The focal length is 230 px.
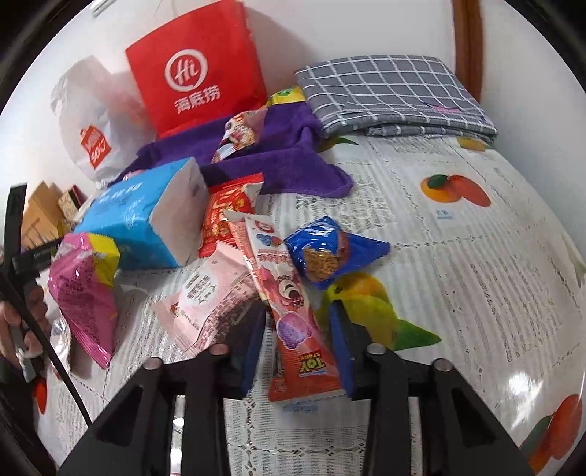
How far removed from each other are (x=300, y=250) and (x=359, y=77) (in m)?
0.38

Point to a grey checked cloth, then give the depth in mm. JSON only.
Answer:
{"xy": [392, 95], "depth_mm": 289}

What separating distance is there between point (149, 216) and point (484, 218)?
27.0cm

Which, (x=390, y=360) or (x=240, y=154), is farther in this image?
(x=240, y=154)

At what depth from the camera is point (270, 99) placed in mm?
346

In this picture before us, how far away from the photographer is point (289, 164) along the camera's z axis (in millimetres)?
191

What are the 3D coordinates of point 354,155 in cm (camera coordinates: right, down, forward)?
(6.5, -10.8, 23.7)

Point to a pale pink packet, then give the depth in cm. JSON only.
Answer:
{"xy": [208, 297], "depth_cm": 12.1}

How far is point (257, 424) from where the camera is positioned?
0.09m

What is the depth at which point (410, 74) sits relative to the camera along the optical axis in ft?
0.98

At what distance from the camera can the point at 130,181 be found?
176mm

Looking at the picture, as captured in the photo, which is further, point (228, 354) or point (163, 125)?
point (163, 125)

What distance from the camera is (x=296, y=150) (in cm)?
18.8

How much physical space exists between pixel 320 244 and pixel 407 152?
0.19m

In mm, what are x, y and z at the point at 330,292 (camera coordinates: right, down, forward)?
(20, 26, 134)

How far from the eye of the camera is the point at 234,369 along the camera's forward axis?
70 mm

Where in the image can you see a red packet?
(227, 212)

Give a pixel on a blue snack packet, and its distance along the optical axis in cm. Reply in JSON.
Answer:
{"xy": [329, 253], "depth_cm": 13.0}

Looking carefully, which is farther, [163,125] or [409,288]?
[163,125]

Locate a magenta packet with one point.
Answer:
(80,289)

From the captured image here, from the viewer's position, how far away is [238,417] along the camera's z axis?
9.0 cm

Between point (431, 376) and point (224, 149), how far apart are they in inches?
11.24
